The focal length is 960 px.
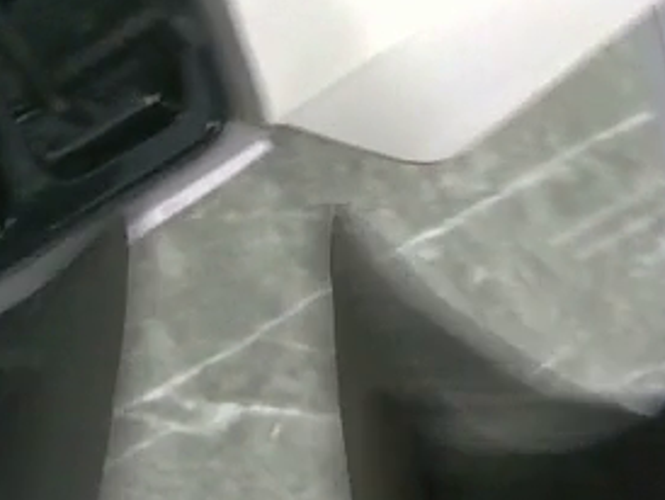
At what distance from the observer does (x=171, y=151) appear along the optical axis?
281mm

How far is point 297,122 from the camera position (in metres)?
0.29

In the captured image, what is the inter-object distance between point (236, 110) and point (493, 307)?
0.759 ft

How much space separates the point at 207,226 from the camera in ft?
1.20

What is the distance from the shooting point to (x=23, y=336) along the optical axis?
94 mm

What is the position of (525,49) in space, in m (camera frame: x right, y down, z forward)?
(0.061, -0.063, 0.301)

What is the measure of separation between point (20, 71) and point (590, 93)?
306 millimetres

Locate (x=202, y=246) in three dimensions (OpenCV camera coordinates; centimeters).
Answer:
(-5.0, -0.2, 36.7)

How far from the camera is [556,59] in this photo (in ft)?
0.96

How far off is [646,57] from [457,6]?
199 mm

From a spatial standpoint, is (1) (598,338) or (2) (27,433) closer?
(2) (27,433)

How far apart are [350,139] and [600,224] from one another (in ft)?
0.87

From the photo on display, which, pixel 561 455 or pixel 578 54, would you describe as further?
pixel 578 54

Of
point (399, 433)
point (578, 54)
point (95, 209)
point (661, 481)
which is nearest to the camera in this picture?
point (661, 481)

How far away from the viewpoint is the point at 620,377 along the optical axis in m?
0.57

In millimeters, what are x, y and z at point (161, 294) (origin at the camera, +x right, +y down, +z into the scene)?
(-65, 16, 363)

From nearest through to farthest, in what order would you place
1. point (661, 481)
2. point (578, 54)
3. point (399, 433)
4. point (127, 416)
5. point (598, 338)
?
point (661, 481)
point (399, 433)
point (578, 54)
point (127, 416)
point (598, 338)

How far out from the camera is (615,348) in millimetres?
556

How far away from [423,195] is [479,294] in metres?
0.07

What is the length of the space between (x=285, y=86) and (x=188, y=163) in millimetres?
39

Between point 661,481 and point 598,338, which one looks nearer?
point 661,481

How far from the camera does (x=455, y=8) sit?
0.33 meters

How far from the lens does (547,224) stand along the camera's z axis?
485 millimetres
